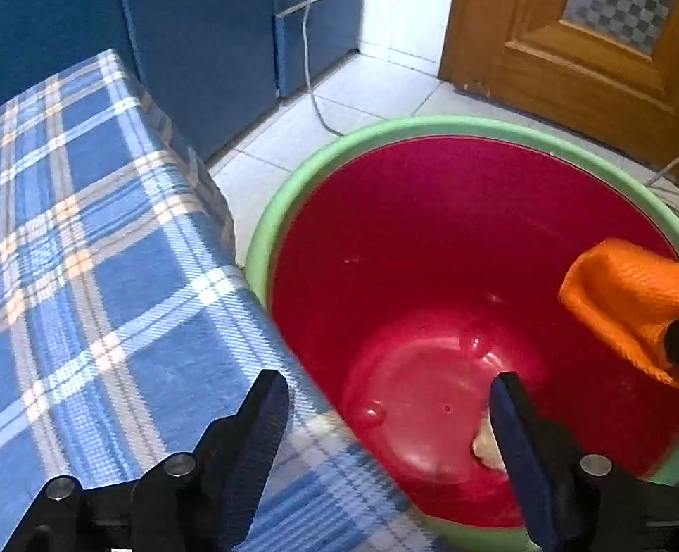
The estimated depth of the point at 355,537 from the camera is four inches.
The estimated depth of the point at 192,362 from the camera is five inches.
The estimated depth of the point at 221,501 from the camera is three inches.
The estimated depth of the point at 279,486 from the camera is five inches.
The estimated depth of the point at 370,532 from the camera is four inches.
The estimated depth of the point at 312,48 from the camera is forty-one inches.
